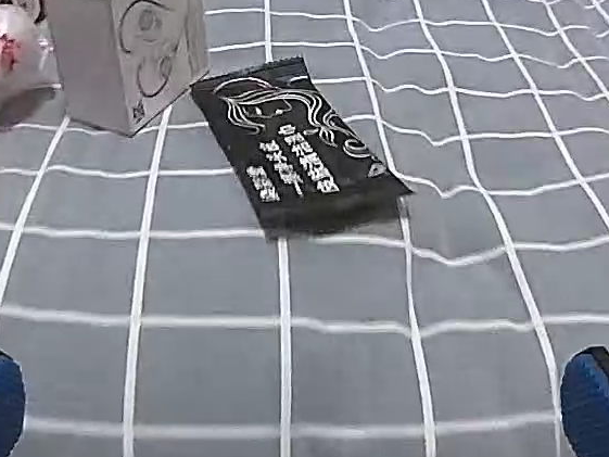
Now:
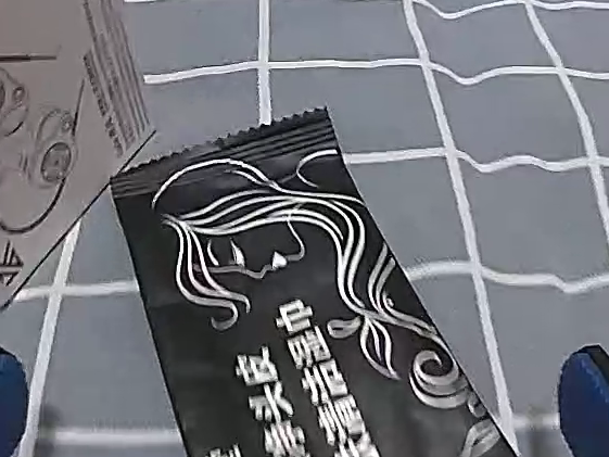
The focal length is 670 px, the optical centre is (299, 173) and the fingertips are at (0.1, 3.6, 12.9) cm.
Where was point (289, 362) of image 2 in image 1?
[285, 144]
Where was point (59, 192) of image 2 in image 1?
[164, 84]
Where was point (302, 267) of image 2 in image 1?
[290, 113]
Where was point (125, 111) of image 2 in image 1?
[197, 53]
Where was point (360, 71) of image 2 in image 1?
[321, 47]
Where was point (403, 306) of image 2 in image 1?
[340, 126]
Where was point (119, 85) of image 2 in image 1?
[196, 37]
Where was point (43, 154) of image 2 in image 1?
[161, 59]
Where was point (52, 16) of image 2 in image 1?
out of view
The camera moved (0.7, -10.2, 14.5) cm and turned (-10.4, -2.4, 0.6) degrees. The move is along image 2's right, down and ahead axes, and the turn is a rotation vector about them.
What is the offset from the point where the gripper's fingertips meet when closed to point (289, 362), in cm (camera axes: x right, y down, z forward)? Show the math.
Match in image 1: (285, 144)
Lens distortion: small
Without the rotation = (285, 144) rotated by (10.4, 2.4, -0.6) degrees = (312, 20)
Shift in y = 20 - 362 = -342 px
Pixels from centre = 20 - 173 = -153 px
Depth = (focal length · move down - pixels from centre · move ahead) / shift = (670 · (-10.2) - (-153) · 14.5) / (-342) = (-6834 - (-2218.5)) / (-342) = -4615.5 / (-342) = 13.5 cm
Right of the camera = (x - centre x) · depth / focal length = (289 - 299) · 13.5 / 670 = -0.2 cm
Down from the camera = (y - centre y) · depth / focal length = (362 - 173) · 13.5 / 670 = 3.8 cm
From the fingertips = (right, down, depth) - fingertips = (-0.2, 3.8, 13.5) - (0.1, 3.6, 12.9) = (-0.3, 0.2, 0.6) cm
Is that point where the fingertips would close? yes
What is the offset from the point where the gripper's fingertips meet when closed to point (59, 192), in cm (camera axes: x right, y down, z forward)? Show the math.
Match in image 1: (164, 84)
Lens distortion: small
Without the rotation = (164, 84) rotated by (10.4, 2.4, -0.6) degrees = (186, -42)
Shift in y = -42 - 192 = -234 px
Pixels from centre = -42 - 173 = -215 px
Depth = (focal length · move down - pixels from centre · move ahead) / shift = (670 · (-10.2) - (-215) · 14.5) / (-234) = (-6834 - (-3117.5)) / (-234) = -3716.5 / (-234) = 15.9 cm
Right of the camera ≈ -6.0 cm
Down from the camera ≈ 0.5 cm
From the fingertips = (right, down, depth) - fingertips = (-6.0, 0.5, 15.9) - (0.1, 3.6, 12.9) = (-6.1, -3.1, 3.0) cm
Is that point where the fingertips would close? no
